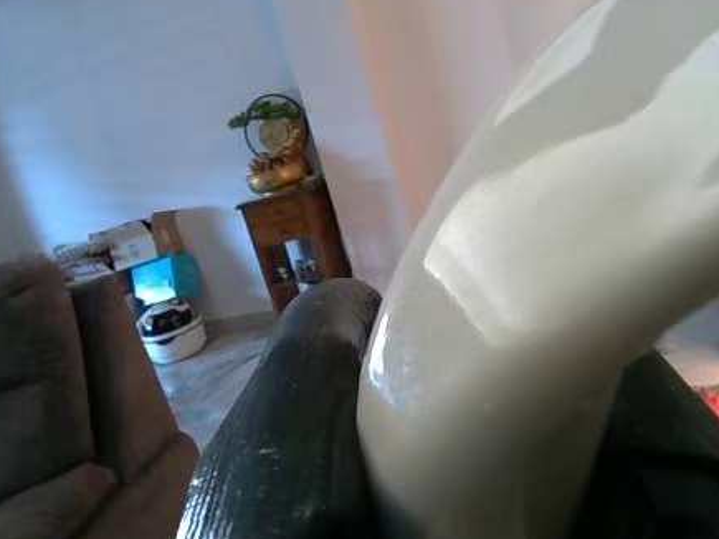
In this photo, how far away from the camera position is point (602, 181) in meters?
0.068

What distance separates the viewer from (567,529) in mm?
67

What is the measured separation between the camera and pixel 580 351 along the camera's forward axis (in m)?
0.069

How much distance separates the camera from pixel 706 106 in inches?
2.51

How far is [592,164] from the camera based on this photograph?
70mm

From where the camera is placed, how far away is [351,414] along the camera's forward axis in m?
0.065

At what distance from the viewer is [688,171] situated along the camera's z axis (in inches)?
2.49
